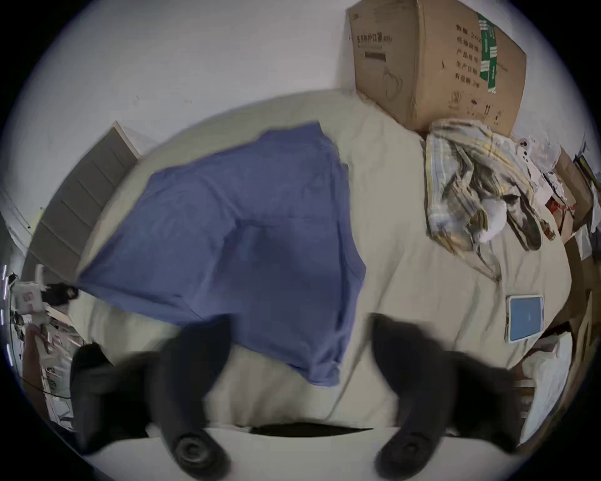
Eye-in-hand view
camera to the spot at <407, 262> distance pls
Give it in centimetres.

21.0cm

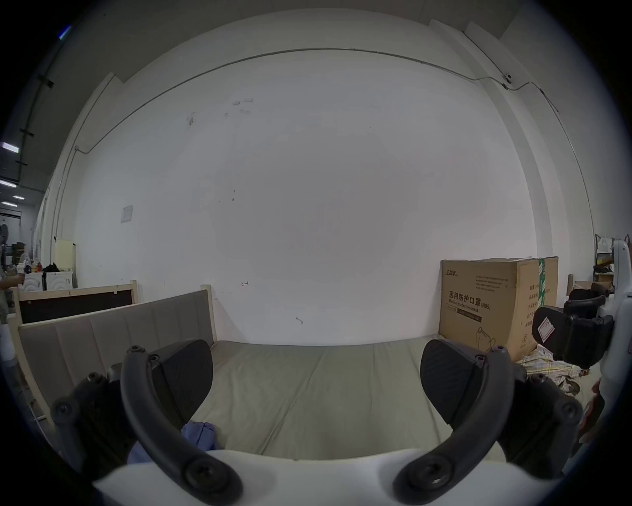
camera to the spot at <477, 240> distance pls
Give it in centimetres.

103.5cm

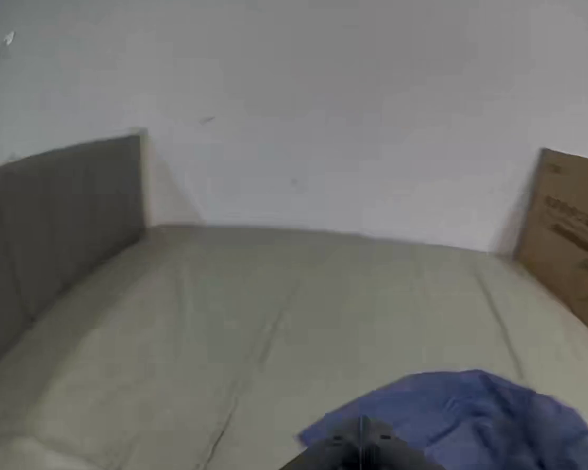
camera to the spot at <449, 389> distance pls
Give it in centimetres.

37.3cm

